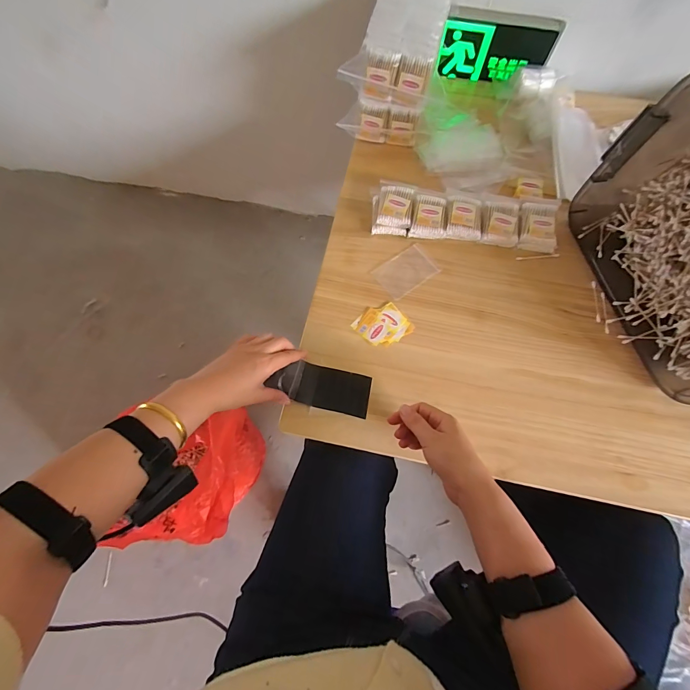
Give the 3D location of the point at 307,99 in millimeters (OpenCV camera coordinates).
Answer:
(-126, -821, 1179)

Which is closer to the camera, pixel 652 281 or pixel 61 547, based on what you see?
pixel 61 547

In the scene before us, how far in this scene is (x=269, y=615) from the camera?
1.436 feet

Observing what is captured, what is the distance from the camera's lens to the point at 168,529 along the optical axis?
0.79m

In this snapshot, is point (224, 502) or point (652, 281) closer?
point (652, 281)

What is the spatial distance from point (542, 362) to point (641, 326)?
167 mm

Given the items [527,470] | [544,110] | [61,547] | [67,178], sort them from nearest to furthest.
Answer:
1. [61,547]
2. [527,470]
3. [544,110]
4. [67,178]

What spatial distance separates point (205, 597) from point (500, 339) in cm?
91.6

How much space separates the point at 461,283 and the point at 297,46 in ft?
3.39

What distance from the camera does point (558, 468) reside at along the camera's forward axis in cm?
48.2

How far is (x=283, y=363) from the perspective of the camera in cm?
48.5

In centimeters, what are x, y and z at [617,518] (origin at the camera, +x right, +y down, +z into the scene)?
(39.2, 25.0, 50.9)

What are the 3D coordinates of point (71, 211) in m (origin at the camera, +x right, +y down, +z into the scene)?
(-0.969, -0.473, 1.250)

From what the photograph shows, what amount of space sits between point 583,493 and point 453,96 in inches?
32.20

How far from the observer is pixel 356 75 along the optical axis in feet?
1.93

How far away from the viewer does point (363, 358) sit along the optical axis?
1.775 feet

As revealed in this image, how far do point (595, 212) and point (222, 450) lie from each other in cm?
80.3

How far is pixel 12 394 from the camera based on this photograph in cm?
105.3

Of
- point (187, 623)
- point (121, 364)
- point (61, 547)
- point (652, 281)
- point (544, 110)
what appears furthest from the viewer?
point (121, 364)

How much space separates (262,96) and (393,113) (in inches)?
31.23

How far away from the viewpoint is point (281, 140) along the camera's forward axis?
1259mm

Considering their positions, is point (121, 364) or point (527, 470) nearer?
point (527, 470)

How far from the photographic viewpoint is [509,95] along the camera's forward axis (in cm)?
68.1
